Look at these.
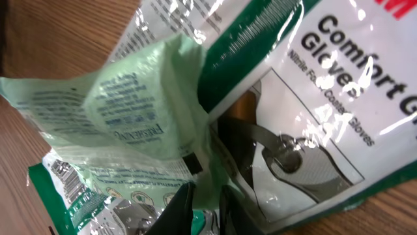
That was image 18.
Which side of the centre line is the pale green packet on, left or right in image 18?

left

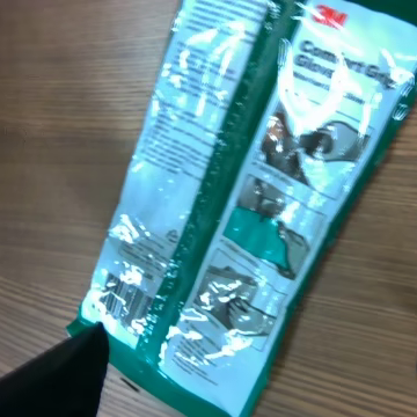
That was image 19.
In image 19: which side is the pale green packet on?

right

